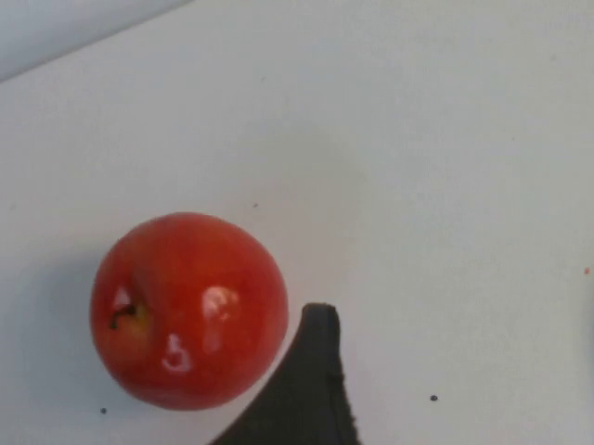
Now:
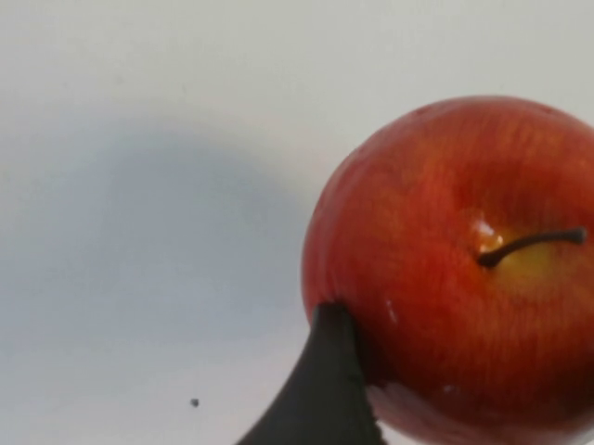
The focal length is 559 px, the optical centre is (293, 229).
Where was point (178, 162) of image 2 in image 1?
[68, 253]
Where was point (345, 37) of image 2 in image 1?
[166, 135]
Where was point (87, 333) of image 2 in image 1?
[27, 389]
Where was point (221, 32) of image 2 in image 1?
[81, 157]
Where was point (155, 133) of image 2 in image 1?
[49, 239]
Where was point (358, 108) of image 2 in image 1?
[184, 179]
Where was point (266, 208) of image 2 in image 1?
hidden
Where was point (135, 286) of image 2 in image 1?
[54, 347]
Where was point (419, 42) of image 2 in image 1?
[217, 123]
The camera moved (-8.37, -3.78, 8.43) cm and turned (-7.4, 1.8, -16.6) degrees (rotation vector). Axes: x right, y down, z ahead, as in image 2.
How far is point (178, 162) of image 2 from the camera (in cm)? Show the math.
In image 1: (68, 253)
Lens distortion: small
Corrected for the turn = (68, 253) rotated by (7.4, -1.8, 16.6) degrees = (58, 112)
Parallax in x = 58 − 178 = -120 px
Pixels from centre = 58 − 293 = -235 px
Depth = (focal length × move right − pixels from centre × move ahead) / parallax = (559 × (-8.37) − (-235) × 8.43) / (-120) = (-4678.83 − (-1981.05)) / (-120) = -2697.78 / (-120) = 22.5 cm
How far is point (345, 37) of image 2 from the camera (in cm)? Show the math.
In image 1: (166, 135)
Lens distortion: small
Corrected for the turn = (166, 135) rotated by (7.4, -1.8, 16.6) degrees = (187, 22)
Parallax in x = 187 − 345 = -158 px
Pixels from centre = 187 − 293 = -106 px
Depth = (focal length × move right − pixels from centre × move ahead) / parallax = (559 × (-8.37) − (-106) × 8.43) / (-158) = (-4678.83 − (-893.58)) / (-158) = -3785.25 / (-158) = 24.0 cm
